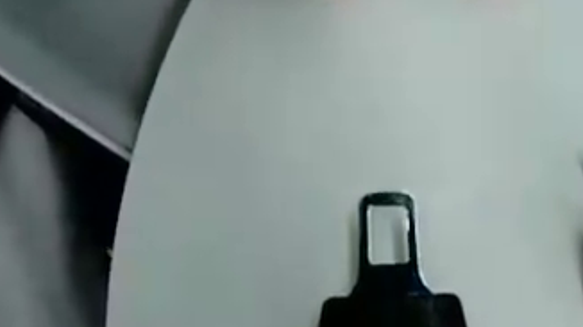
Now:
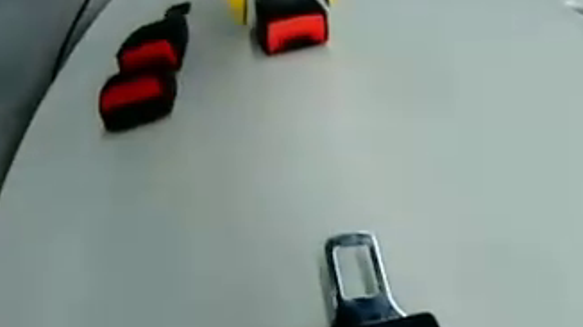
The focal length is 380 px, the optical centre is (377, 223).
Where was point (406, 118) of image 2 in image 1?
out of view
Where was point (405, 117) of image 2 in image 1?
out of view
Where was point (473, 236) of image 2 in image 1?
out of view
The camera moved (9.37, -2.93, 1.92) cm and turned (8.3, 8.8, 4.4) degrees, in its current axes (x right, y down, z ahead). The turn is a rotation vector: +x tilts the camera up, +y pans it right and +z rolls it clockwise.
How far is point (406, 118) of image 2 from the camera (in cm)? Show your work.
Same point in image 1: out of view, so can't triangulate
Depth ≈ 21.9 cm
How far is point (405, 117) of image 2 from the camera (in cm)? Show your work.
Same point in image 1: out of view, so can't triangulate
Depth ≈ 22.1 cm
